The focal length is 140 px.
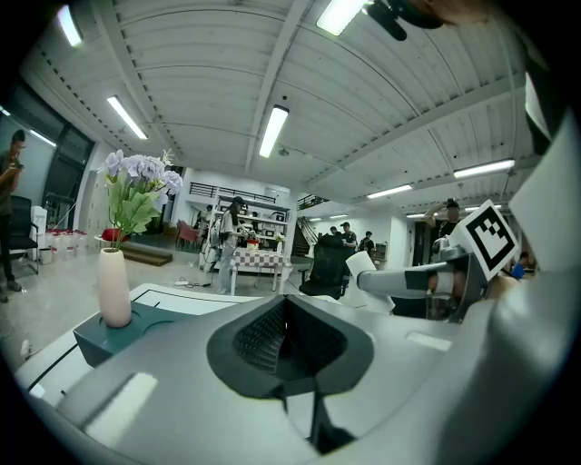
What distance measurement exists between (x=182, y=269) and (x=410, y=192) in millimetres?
6471

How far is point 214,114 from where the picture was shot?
68.40 inches

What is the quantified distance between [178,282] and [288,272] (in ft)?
6.216

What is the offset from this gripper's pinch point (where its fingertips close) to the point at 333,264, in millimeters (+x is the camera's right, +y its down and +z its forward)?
(662, 442, 1775)

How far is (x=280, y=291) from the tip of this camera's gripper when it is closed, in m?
2.181

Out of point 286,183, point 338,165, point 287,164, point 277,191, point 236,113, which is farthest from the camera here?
point 277,191

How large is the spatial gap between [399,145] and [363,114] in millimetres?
979

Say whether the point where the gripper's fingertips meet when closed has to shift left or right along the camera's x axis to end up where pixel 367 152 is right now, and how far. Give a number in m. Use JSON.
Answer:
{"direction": "right", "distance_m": 1.455}

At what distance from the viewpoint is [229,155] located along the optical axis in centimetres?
307.6

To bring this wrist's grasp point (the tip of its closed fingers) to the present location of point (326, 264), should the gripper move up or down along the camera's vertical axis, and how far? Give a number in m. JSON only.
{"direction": "down", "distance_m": 0.451}

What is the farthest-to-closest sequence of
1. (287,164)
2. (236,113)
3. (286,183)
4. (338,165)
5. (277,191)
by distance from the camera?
(277,191) → (286,183) → (287,164) → (338,165) → (236,113)

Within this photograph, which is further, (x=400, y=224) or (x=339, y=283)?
(x=400, y=224)

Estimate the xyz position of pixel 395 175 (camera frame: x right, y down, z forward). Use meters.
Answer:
(2.699, -1.371, 2.757)

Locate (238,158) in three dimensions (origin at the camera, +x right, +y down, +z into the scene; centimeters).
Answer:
(-126.5, -187.1, 319.5)

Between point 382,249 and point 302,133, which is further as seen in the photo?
point 382,249

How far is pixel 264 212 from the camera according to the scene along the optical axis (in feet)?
12.749

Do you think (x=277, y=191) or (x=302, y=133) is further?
(x=277, y=191)

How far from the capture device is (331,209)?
509.9 cm

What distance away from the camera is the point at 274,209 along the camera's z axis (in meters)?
3.797

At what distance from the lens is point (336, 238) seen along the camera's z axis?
1954 mm

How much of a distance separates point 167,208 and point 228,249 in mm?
4297

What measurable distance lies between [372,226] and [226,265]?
515.3 cm

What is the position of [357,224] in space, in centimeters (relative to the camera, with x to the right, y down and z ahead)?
(284.5, -23.5, 519.3)

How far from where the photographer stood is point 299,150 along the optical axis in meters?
2.484

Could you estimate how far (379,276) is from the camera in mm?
130

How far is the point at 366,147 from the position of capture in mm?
2092

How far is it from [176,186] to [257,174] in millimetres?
4009
